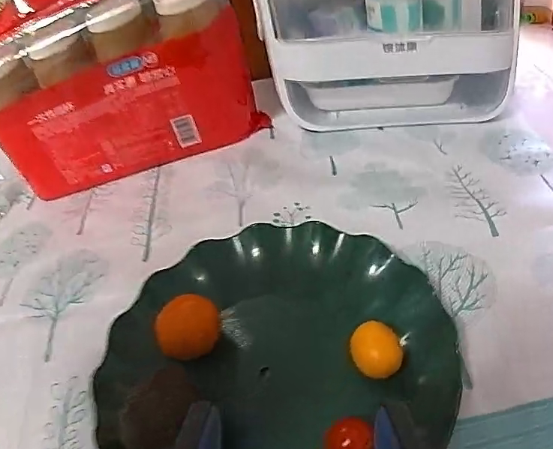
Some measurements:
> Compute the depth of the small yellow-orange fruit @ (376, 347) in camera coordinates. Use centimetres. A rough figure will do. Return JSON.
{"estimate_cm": 26}
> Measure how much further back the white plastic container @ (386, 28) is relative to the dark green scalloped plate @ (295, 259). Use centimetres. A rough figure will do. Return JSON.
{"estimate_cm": 5}
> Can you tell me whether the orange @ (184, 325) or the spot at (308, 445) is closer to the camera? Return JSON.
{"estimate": "spot at (308, 445)"}
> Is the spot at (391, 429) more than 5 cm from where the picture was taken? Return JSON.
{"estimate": true}
